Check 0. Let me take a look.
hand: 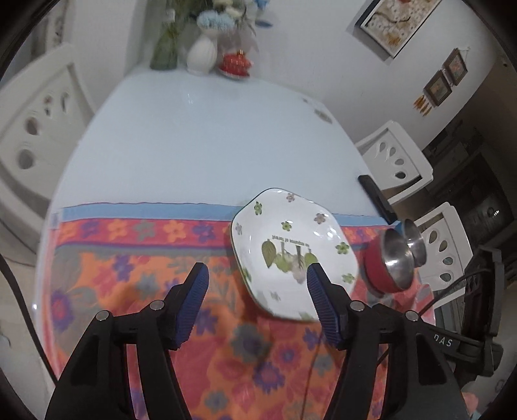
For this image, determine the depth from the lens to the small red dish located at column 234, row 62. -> About 48.8 cm.
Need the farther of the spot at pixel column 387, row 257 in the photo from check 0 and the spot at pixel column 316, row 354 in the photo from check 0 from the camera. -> The spot at pixel column 387, row 257 in the photo from check 0.
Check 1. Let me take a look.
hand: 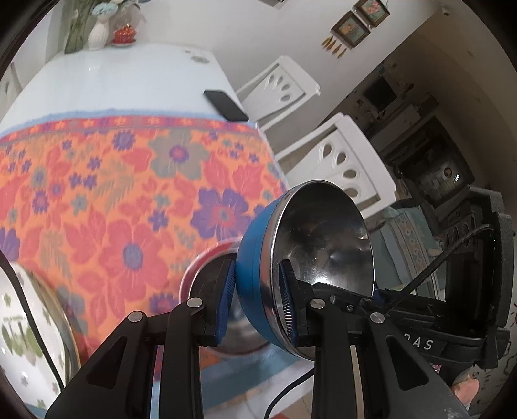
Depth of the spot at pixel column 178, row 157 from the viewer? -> About 33.6 cm.
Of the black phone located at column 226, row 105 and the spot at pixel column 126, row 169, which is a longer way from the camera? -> The black phone located at column 226, row 105.
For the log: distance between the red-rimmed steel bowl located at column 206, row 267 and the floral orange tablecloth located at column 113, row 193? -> About 19.1 cm.
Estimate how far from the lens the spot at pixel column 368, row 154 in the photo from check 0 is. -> About 80.0 cm.
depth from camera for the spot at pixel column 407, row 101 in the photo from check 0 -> About 74.0 cm.
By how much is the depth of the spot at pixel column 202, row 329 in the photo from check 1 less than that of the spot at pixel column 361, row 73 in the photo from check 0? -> 56.0 cm.
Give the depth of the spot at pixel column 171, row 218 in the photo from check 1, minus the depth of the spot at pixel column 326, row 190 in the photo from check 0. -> -11.5 cm.
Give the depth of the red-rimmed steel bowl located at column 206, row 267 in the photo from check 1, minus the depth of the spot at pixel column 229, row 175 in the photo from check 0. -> -10.6 cm.
